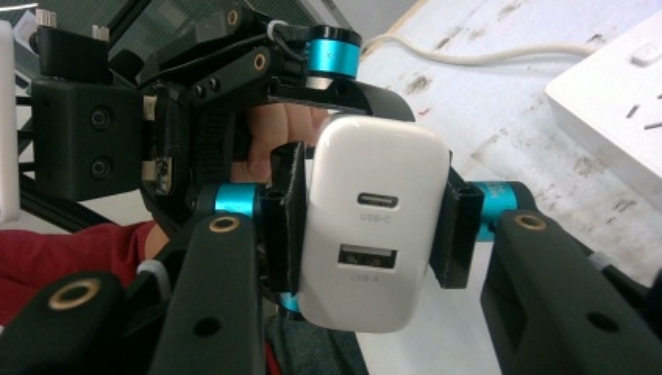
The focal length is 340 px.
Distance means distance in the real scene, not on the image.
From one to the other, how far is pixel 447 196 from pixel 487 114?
0.204 meters

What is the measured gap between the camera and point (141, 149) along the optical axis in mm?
143

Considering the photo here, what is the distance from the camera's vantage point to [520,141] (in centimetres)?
22.7

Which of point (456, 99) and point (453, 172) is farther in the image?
point (456, 99)

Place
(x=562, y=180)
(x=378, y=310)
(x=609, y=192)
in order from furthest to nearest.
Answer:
(x=562, y=180) → (x=609, y=192) → (x=378, y=310)

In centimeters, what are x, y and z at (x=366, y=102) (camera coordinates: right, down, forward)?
(1.2, -2.8, 10.9)

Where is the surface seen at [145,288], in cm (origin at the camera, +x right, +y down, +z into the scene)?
(-3.7, 2.0, 6.8)

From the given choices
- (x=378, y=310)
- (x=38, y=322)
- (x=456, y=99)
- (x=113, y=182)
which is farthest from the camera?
(x=456, y=99)

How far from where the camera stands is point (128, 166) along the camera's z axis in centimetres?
13.7

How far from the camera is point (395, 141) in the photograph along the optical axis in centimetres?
8.7

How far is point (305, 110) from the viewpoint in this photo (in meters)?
0.186

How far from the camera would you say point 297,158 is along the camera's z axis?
102 mm

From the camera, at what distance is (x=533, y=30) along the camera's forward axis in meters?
0.288

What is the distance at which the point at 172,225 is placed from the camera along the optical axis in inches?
5.91

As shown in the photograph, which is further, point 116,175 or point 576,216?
point 576,216

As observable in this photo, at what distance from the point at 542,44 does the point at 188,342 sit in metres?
0.305

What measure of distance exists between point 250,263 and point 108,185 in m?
0.098

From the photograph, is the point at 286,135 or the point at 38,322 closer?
the point at 38,322

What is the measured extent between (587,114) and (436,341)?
5.63 inches

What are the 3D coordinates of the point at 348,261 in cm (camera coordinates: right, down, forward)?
(0.5, 2.0, 9.4)

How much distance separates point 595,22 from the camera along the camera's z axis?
247mm

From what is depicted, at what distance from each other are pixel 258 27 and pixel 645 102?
0.177 meters

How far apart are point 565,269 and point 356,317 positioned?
55 mm
